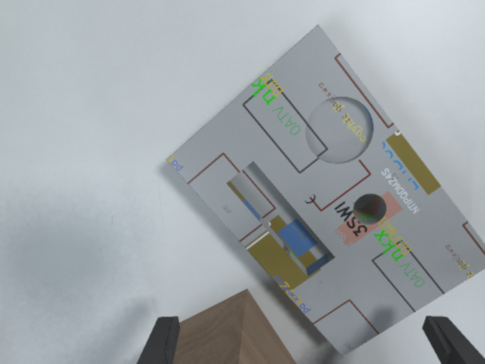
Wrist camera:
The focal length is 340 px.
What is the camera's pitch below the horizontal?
75°
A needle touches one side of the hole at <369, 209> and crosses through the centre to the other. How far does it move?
0.6 inches
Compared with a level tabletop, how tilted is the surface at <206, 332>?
90°
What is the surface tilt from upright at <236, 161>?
90°
